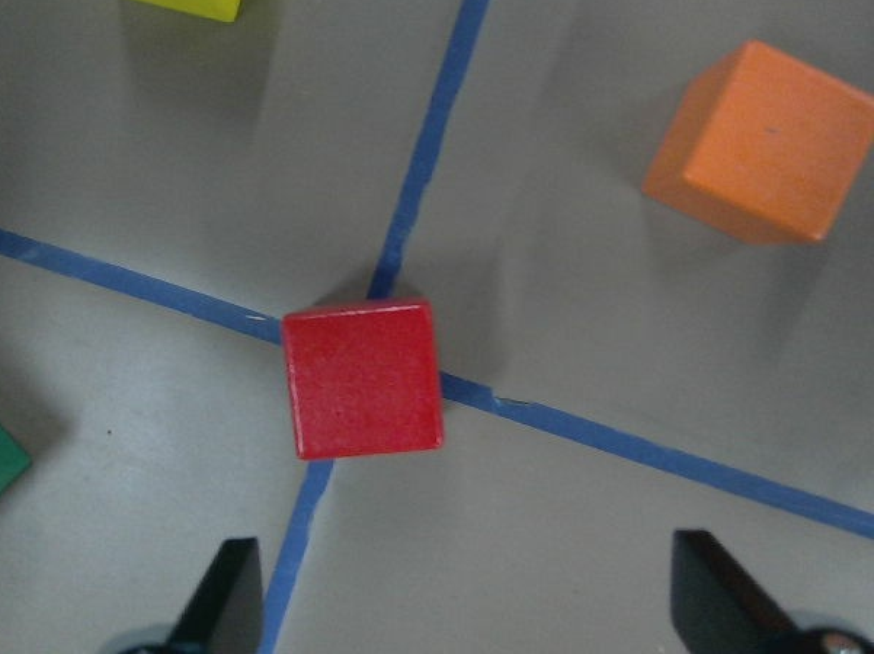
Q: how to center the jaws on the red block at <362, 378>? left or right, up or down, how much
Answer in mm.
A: 29 mm left / 28 mm up
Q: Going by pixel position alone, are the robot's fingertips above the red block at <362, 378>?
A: no
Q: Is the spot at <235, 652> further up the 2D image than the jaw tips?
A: no
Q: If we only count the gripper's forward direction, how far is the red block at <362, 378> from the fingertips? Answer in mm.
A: ~68 mm
